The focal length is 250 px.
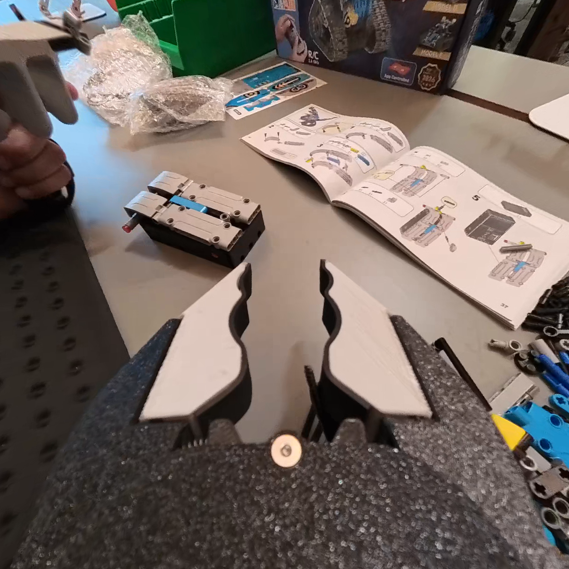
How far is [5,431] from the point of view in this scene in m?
0.155

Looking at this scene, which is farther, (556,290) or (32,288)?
(32,288)

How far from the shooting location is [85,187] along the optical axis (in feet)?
1.061

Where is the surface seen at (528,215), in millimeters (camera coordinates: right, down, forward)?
(222, -63, 226)

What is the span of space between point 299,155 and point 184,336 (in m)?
0.271

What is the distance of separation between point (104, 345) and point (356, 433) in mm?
199

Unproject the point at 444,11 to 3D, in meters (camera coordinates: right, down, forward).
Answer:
(0.188, -0.319, 0.298)

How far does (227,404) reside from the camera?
68 millimetres

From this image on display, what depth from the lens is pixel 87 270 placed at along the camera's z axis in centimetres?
23.5

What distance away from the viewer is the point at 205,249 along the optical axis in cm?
22.5

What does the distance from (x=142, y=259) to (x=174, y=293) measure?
0.058m

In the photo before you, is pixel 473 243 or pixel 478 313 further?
pixel 473 243

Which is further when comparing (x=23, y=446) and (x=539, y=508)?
(x=23, y=446)

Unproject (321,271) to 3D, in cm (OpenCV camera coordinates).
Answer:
(2.0, -0.6, 13.3)

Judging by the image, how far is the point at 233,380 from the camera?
70 millimetres

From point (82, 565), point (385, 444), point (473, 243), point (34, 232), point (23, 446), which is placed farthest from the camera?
point (34, 232)

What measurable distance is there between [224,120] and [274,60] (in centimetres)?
25.2

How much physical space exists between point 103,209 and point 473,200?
0.391m

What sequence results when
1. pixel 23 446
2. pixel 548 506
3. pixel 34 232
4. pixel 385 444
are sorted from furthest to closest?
1. pixel 34 232
2. pixel 23 446
3. pixel 548 506
4. pixel 385 444

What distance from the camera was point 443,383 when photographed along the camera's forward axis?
68mm

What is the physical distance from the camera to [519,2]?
55.03 inches

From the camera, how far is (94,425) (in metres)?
0.060

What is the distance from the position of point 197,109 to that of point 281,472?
1.377 feet
